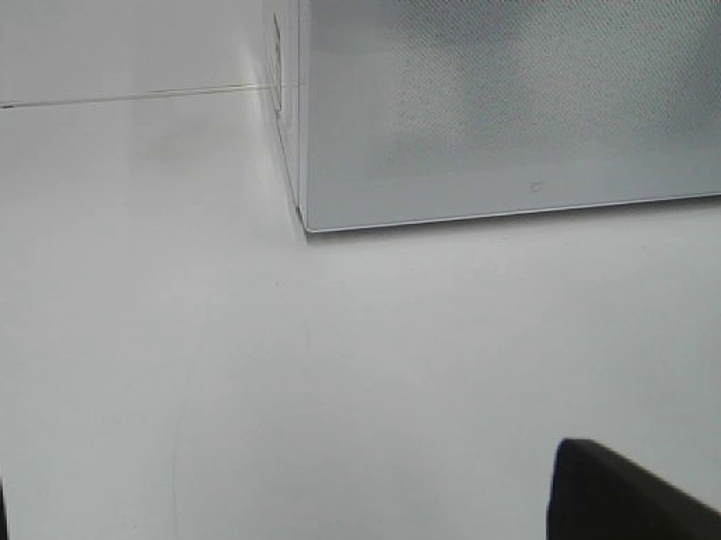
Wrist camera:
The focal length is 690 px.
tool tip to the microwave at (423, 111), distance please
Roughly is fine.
0.39 m

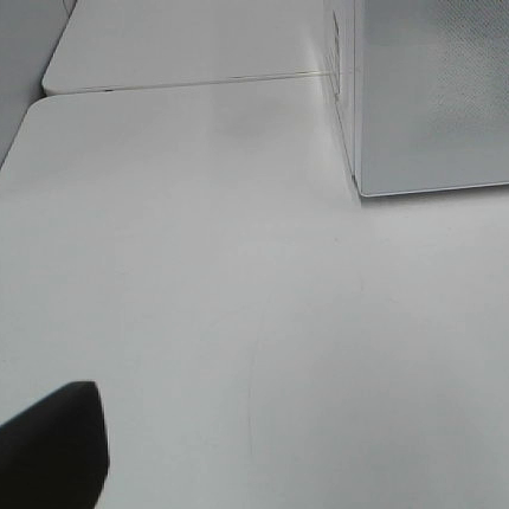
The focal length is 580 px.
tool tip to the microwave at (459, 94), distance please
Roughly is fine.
0.39 m

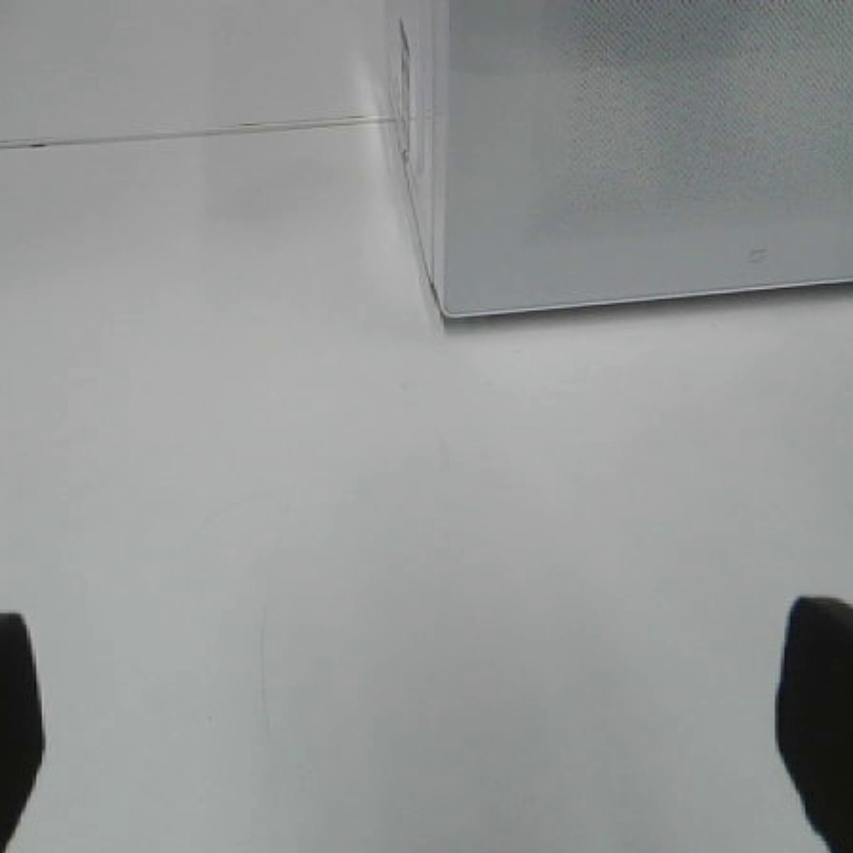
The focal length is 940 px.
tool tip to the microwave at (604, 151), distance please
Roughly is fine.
0.40 m

